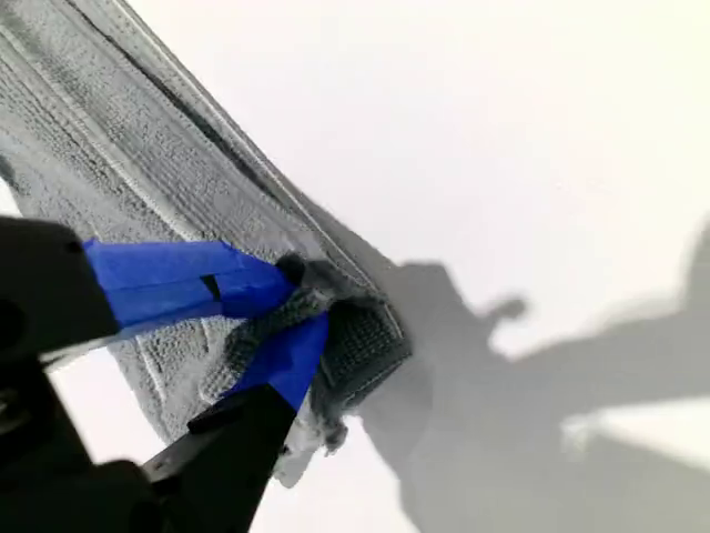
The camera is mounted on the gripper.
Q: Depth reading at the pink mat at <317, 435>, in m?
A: No pink mat in view, so I can't say.
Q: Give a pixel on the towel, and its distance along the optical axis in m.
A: <101, 123>, 0.175 m
